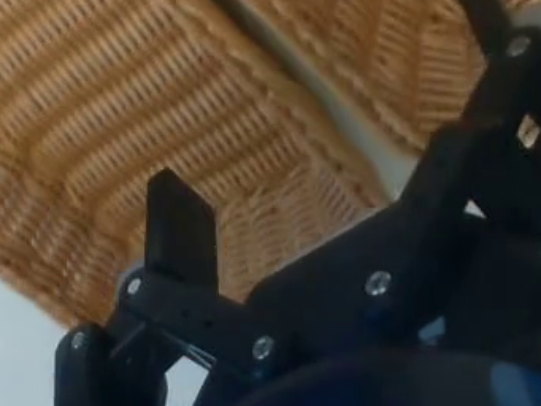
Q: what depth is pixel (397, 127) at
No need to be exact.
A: About 38cm
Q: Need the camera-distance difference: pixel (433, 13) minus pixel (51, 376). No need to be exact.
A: About -24cm
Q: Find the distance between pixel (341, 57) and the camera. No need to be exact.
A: About 37cm
